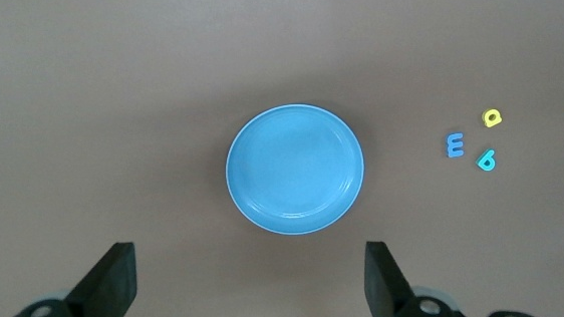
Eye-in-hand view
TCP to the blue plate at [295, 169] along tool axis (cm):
40.5
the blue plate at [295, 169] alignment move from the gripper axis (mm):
right 38, down 70
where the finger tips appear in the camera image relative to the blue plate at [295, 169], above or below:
below
